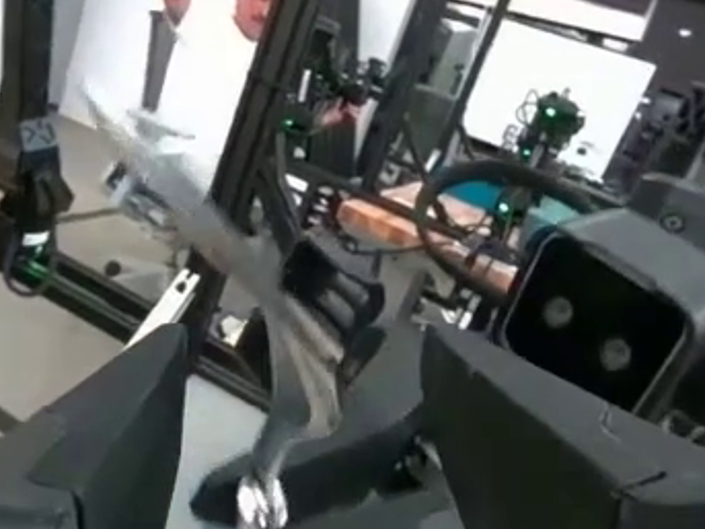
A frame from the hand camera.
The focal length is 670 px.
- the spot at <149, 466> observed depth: 0.077 m
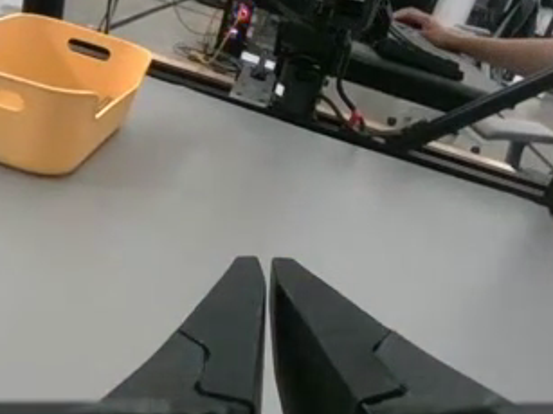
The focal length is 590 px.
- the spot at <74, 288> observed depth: 0.341 m
